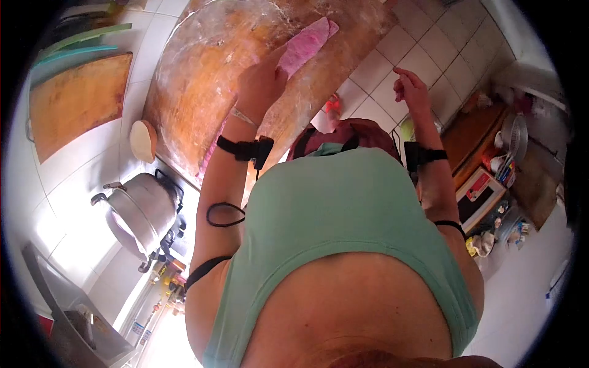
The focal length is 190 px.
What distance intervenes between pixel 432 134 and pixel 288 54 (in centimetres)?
37.8

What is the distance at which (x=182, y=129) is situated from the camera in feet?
1.860

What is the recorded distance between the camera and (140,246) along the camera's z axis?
47.9cm

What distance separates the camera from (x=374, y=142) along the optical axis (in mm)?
405

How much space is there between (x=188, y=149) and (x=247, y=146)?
398 mm

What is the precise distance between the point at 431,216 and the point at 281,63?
48.2cm

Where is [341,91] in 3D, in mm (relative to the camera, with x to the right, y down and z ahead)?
(344, -661, 1174)

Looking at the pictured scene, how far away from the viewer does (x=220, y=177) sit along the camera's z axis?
335mm

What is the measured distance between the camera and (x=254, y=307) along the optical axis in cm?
15.7

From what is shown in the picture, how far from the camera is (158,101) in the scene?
0.515 m

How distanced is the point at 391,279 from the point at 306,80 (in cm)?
45.9

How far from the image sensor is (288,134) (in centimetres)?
51.8

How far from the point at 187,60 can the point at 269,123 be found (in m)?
0.357

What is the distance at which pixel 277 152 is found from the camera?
1.828 ft

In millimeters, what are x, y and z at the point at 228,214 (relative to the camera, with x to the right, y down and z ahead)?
(-127, 58, 353)

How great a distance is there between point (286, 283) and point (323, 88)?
1.448ft

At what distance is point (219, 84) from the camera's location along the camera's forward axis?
1.532 ft

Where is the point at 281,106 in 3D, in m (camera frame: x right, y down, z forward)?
(-0.029, -0.211, 0.471)
